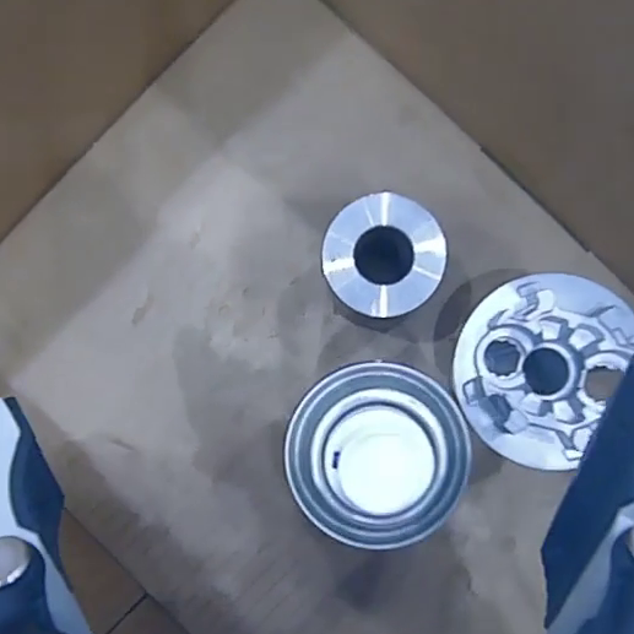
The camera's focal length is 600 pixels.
Operator: How wide must the gripper open to fit around the small bushing? Tell me briefly.
Robot: Probably around 1.5 in.
